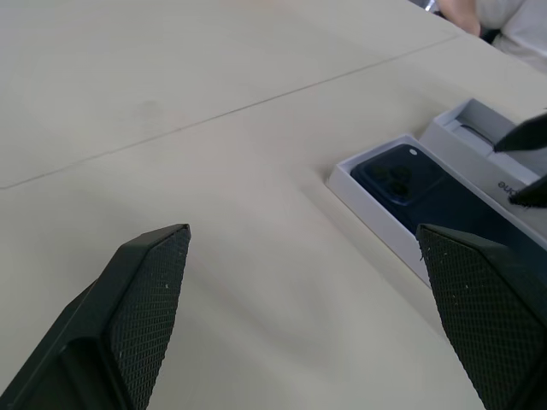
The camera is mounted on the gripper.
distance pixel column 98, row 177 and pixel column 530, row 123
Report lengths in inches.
I get 11.2 in.
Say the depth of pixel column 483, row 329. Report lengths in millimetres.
Looks like 70 mm.
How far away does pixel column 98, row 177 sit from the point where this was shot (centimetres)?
The camera is 19.3 cm from pixel column 98, row 177.
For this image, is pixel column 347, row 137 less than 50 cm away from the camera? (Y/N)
Y
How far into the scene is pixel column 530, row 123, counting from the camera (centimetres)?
23.2 cm.
